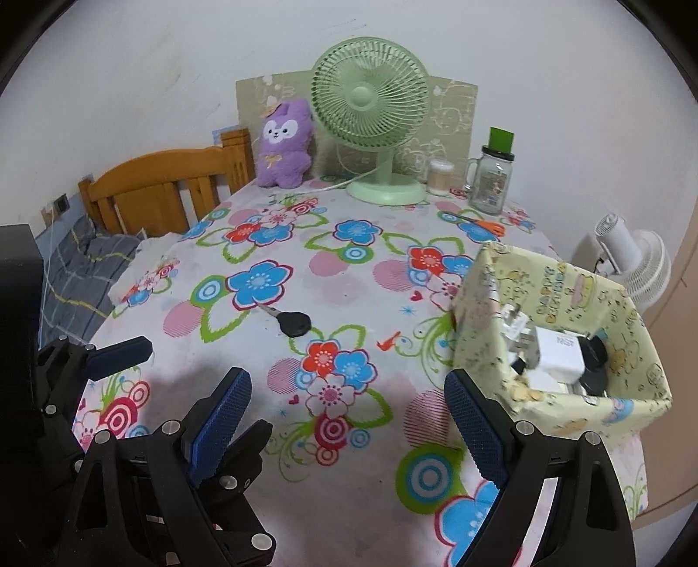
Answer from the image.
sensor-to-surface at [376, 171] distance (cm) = 52.2
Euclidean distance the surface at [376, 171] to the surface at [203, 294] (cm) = 41.9
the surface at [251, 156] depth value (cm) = 62.2
